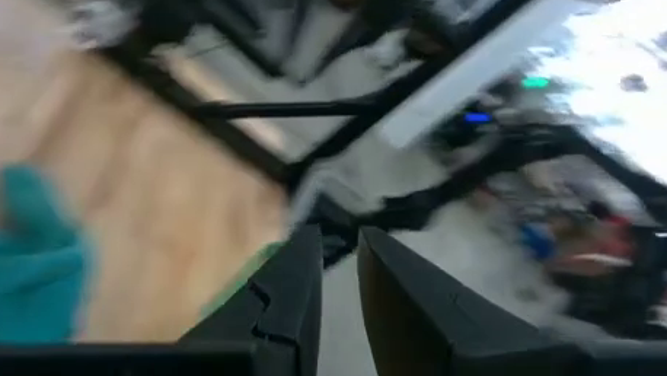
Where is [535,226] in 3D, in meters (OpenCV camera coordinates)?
(1.774, 0.336, 4.322)

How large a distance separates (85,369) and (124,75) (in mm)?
773

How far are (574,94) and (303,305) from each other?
4.32 metres

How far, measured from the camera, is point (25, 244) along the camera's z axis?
0.40m

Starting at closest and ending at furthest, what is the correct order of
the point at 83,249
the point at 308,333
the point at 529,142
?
the point at 308,333 → the point at 83,249 → the point at 529,142

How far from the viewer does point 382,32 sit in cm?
35.6

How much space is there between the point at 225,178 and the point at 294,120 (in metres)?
0.17

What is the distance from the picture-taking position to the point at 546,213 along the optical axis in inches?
168.52

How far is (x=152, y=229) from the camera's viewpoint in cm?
57.8

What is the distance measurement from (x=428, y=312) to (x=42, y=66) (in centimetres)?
42.3

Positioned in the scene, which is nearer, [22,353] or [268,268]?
[22,353]

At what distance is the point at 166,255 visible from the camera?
0.57 m

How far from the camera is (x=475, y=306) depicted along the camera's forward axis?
0.07 m

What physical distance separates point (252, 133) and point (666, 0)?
3709 mm

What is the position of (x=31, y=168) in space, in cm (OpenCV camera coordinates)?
(-32.6, -2.1, 48.3)

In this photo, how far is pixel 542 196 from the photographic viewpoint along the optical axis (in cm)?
430.2

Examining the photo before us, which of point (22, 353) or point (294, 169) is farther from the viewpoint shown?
point (294, 169)

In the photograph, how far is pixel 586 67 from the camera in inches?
147.41

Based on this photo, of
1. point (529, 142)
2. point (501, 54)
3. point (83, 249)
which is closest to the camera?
point (83, 249)

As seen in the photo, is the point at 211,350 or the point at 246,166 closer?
the point at 211,350

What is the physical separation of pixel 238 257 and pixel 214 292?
0.09 m

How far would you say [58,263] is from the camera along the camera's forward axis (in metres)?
0.38

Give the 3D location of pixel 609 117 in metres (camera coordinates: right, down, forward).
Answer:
(2.172, -0.562, 3.845)
